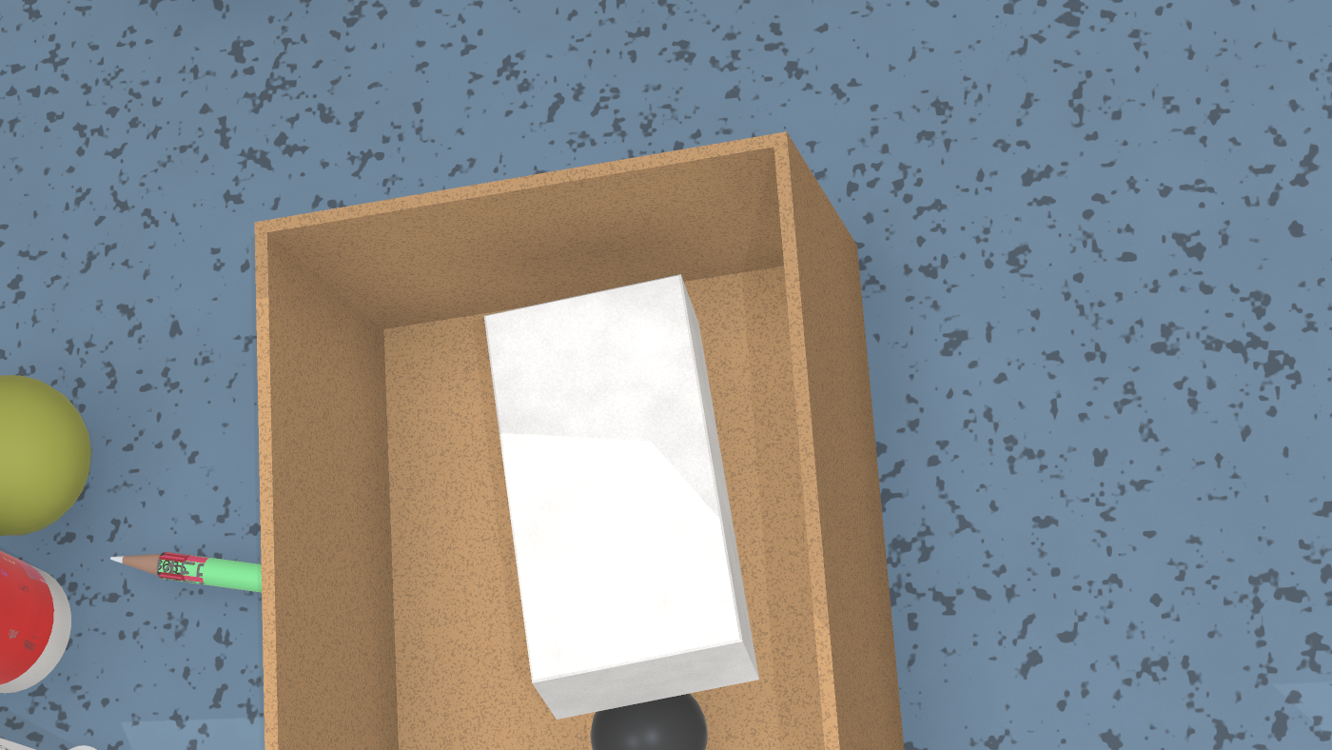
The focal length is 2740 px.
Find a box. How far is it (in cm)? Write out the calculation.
Pixel: (617, 500)
Edges: (580, 295), (649, 700)
Apparent span = sqrt((649 - 580)^2 + (700 - 295)^2) = 411 px
True span: about 15.1 cm
Depth = focal length * true span / apparent span = 2740 * 15.1 / 411 = 100.7 cm
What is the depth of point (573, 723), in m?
1.036
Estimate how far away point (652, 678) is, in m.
0.965
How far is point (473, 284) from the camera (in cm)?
106.2
